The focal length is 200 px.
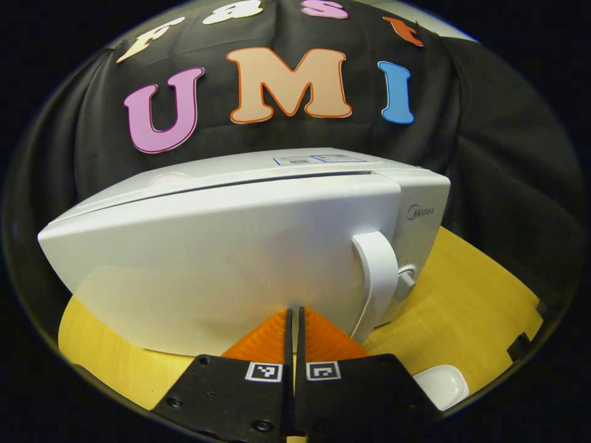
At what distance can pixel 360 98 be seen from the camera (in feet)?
1.494

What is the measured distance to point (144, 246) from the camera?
3.55 inches

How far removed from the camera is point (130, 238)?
0.282 feet

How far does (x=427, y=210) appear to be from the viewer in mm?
133

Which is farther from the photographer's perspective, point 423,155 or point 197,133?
point 423,155

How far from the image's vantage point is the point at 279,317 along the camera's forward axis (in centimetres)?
12.1

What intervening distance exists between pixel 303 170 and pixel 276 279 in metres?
0.089

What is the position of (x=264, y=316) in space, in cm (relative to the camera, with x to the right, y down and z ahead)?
(-2.4, 8.3, 13.5)

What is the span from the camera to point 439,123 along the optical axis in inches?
19.79

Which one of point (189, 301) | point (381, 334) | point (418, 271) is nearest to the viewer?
point (189, 301)

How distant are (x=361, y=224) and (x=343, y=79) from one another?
56.8cm

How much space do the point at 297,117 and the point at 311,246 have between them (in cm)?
49.0

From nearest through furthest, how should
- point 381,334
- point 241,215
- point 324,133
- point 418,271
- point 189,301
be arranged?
point 241,215
point 189,301
point 418,271
point 381,334
point 324,133

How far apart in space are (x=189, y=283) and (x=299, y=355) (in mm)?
83

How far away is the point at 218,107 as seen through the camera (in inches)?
16.26

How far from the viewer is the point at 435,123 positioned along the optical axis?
0.497 metres

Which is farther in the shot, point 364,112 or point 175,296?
point 364,112

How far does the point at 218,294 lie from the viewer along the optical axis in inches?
4.57

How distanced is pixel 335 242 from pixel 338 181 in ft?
0.133

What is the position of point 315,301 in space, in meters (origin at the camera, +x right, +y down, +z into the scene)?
(0.015, 0.068, 0.135)

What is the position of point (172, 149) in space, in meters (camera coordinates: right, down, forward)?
(-0.349, -0.237, 0.446)

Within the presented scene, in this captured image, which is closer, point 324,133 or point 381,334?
point 381,334

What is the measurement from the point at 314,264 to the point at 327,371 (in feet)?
0.238
